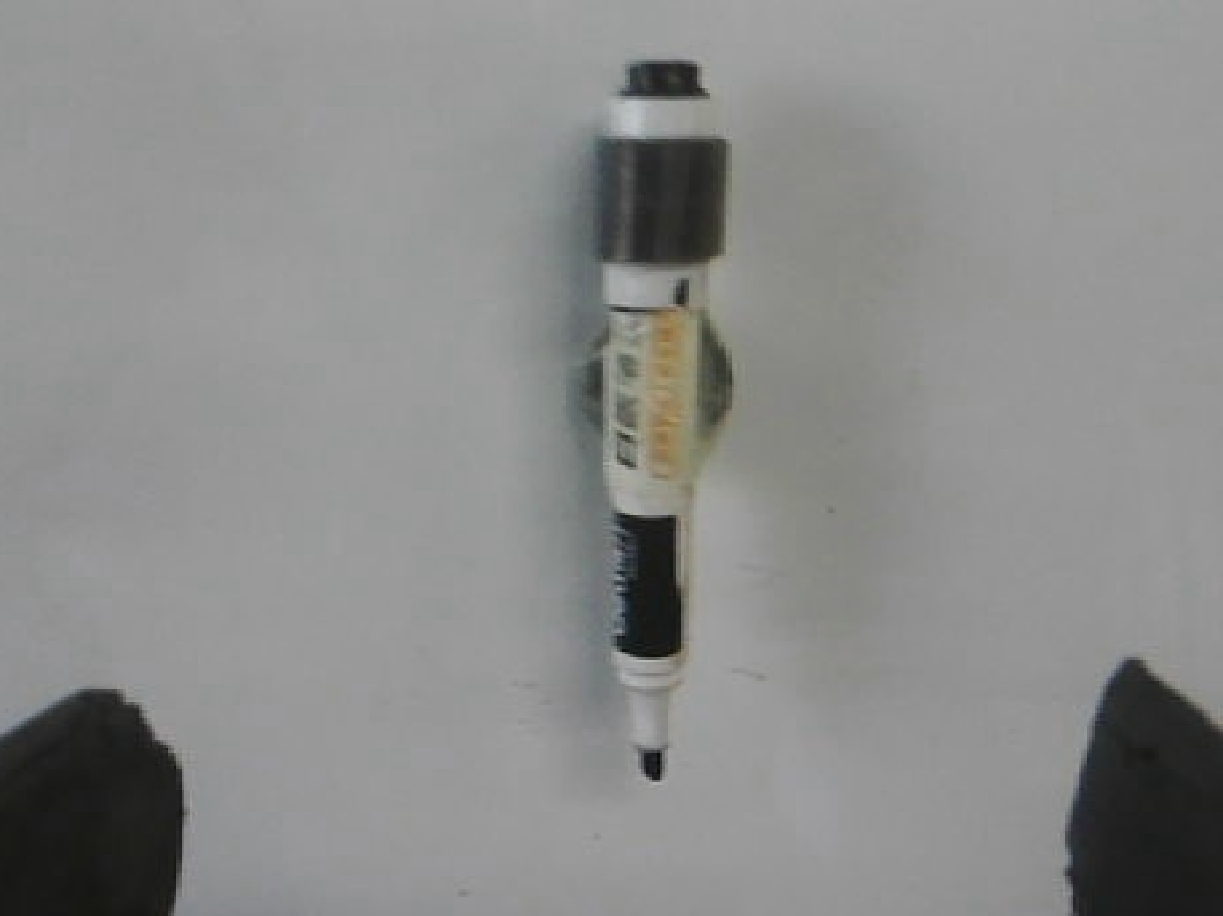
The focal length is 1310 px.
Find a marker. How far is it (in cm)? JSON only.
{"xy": [663, 156], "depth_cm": 22.2}
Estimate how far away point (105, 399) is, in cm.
26.6
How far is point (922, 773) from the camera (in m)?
0.292
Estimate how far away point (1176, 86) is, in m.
0.245
